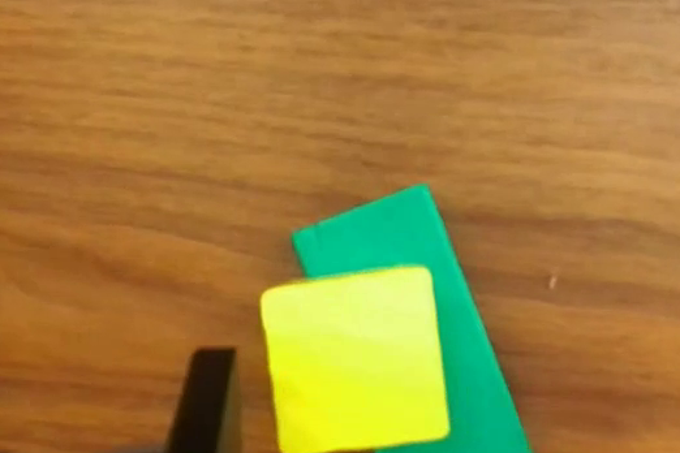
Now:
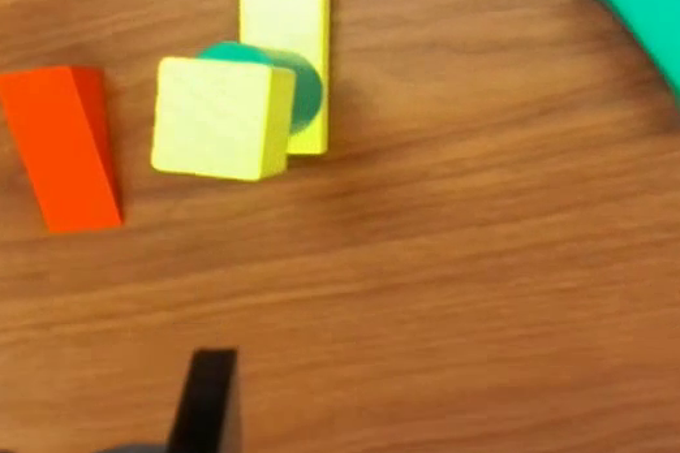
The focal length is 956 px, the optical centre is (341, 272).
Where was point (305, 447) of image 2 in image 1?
out of view
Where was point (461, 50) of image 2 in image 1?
[118, 273]
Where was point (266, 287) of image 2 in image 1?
out of view
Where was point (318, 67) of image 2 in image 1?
out of view
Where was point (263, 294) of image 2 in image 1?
out of view
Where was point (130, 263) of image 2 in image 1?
out of view
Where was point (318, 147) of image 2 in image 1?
out of view
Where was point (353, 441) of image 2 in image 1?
out of view
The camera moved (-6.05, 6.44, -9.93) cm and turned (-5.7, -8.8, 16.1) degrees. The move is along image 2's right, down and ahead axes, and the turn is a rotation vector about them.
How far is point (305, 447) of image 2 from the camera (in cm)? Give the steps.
Match in image 1: out of view, so can't triangulate
Depth by eye ≈ 36.8 cm
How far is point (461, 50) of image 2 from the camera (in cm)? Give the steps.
Match in image 1: (118, 273)
Lens distortion: small
Corrected for the turn = (118, 273) rotated by (5.7, 8.8, -16.1) degrees = (262, 220)
Disparity in x = 262 − 461 = -199 px
Pixels from centre = 262 − 341 = -79 px
Depth = (focal length × move right − pixels from centre × move ahead) / disparity = (956 × (-6.05) − (-79) × (-9.93)) / (-199) = (-5783.8 − 784.47) / (-199) = -6568.27 / (-199) = 33.0 cm
